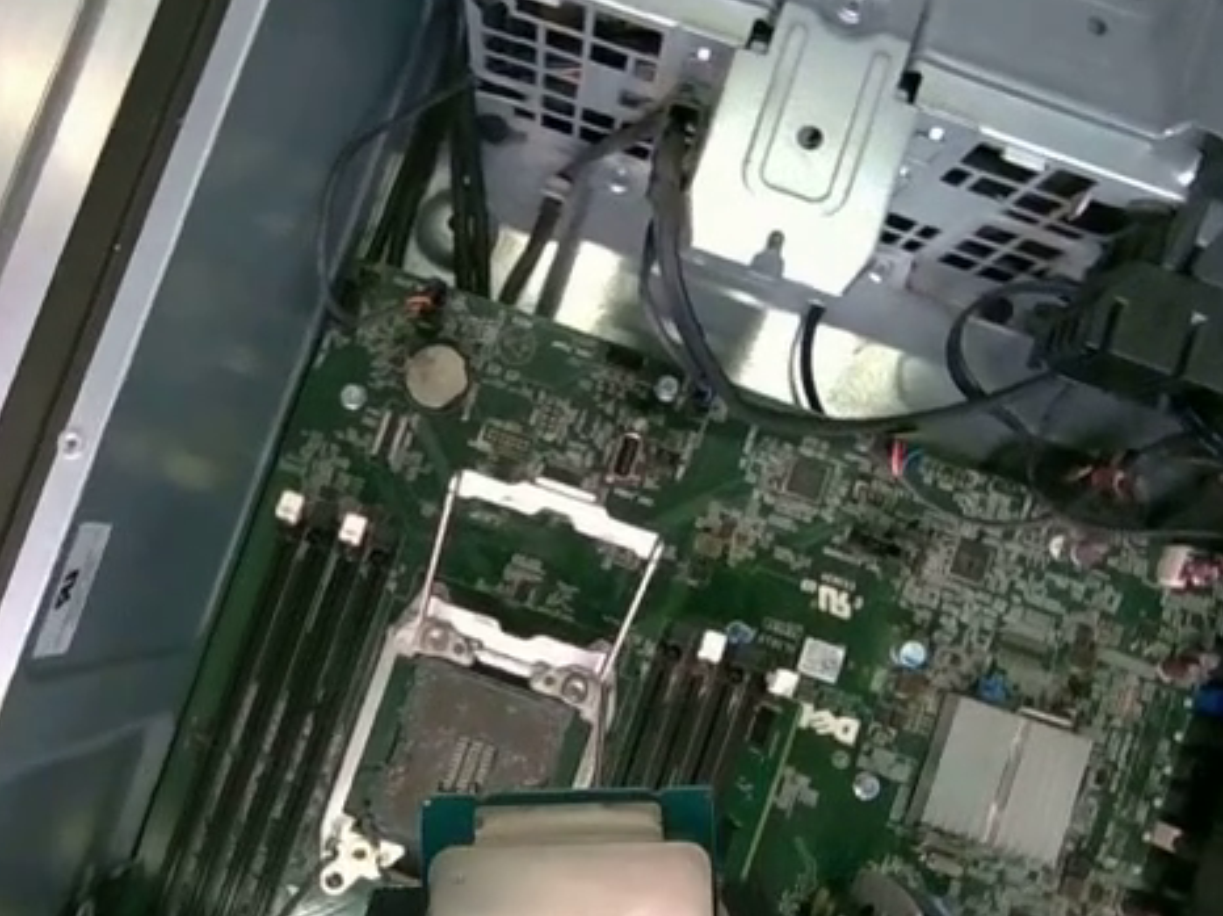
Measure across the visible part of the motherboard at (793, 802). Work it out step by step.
True size ≈ 30.5 cm
Edge pixels: (216, 615), (1142, 915)
Apparent size = √((1142 - 216)² + (915 - 615)²) = 973 px
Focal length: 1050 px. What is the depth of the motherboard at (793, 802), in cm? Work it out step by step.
Distance from the camera = focal length × true size / apparent size = 1050 × 30.5 / 973 = 32.9 cm
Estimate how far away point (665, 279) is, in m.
0.276
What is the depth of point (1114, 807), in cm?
32.6
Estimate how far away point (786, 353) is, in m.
0.351
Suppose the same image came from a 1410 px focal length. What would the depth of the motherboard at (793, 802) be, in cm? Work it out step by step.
Distance from the camera = focal length × true size / apparent size = 1410 × 30.5 / 973 = 44.2 cm
